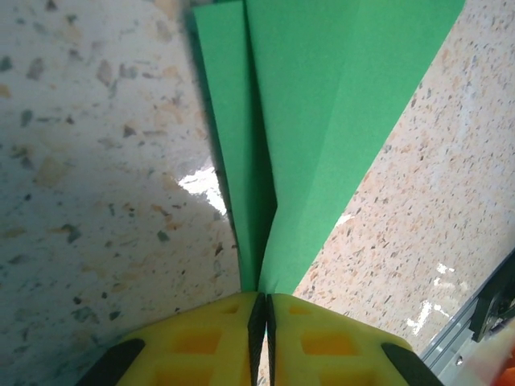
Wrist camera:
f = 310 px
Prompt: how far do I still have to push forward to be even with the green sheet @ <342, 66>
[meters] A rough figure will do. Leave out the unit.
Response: 0.02

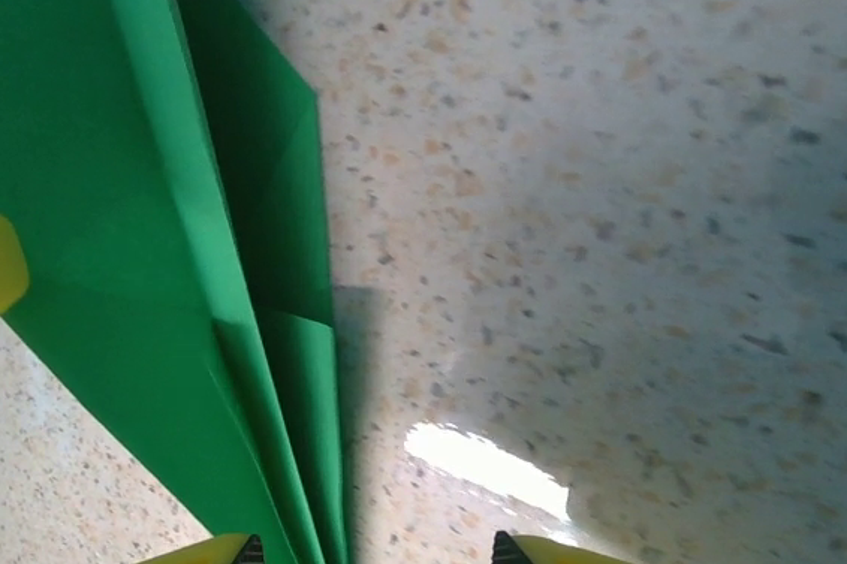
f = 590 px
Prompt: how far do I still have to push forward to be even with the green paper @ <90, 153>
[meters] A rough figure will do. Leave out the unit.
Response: 0.07

